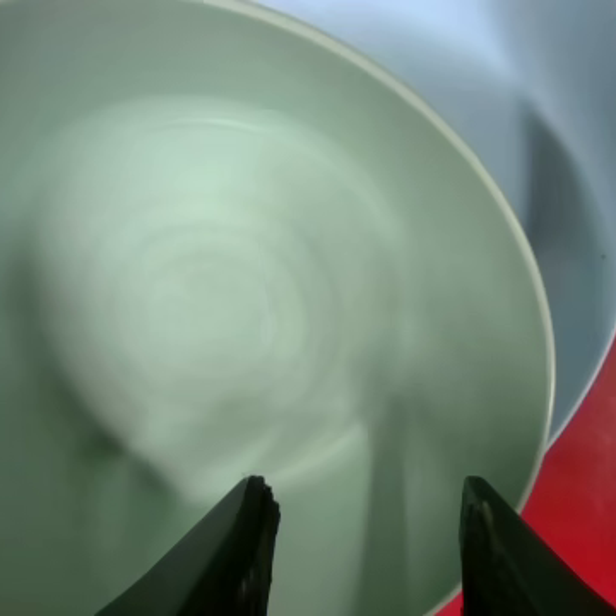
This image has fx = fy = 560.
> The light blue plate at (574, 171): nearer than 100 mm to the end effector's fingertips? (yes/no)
Yes
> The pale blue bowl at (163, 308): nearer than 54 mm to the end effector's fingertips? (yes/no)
No
